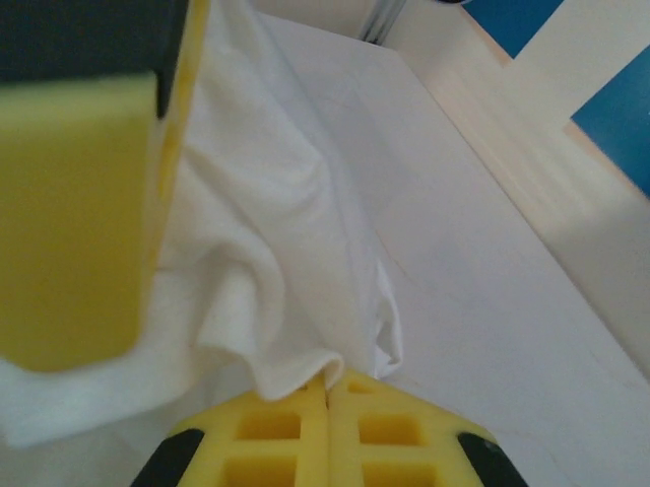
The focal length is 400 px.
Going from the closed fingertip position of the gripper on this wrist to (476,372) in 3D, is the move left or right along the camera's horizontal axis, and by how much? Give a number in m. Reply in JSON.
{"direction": "right", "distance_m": 0.135}

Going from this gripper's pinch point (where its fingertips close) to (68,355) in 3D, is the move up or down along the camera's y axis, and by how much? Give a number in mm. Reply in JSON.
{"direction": "up", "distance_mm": 18}

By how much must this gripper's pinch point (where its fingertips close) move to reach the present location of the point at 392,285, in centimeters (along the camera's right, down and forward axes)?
(6.3, 0.5, 27.6)

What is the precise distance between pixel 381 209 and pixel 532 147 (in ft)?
0.918

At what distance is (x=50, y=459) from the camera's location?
0.194 m

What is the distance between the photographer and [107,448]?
8.09 inches

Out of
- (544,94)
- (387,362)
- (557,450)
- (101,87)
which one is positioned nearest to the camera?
(101,87)

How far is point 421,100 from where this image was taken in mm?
656

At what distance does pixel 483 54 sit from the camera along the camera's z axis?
0.604 meters

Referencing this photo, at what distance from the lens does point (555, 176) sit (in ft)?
1.754

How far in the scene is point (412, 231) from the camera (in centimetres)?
43.3

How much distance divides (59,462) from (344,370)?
0.625 feet

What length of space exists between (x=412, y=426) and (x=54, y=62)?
7.2 cm

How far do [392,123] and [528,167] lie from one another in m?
0.203

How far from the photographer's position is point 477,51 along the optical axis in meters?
0.611

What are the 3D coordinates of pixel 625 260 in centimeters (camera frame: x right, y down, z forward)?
(36.5, 2.0, 47.7)

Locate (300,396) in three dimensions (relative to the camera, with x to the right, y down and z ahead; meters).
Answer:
(-0.004, 0.029, 0.076)

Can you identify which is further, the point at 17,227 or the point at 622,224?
the point at 622,224

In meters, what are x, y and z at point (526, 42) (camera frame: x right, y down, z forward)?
(0.284, -0.281, 0.551)

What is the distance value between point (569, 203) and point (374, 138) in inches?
10.72

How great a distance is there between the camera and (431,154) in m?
0.557

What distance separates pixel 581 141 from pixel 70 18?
59.7 cm

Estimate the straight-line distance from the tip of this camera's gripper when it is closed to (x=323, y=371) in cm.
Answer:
1.2

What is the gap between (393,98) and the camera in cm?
61.4

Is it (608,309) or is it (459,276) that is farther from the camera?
(608,309)

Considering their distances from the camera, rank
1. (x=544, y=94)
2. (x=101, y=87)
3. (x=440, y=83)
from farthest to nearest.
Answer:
(x=440, y=83) → (x=544, y=94) → (x=101, y=87)

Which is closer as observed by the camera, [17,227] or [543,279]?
[17,227]
